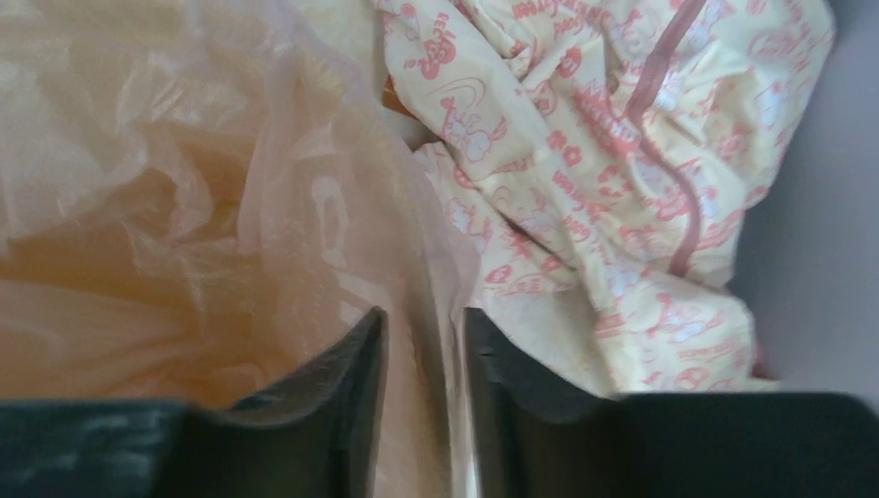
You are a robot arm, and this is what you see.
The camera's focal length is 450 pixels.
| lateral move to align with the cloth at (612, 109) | Right: 13cm. |
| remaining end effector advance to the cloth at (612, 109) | 21cm. |
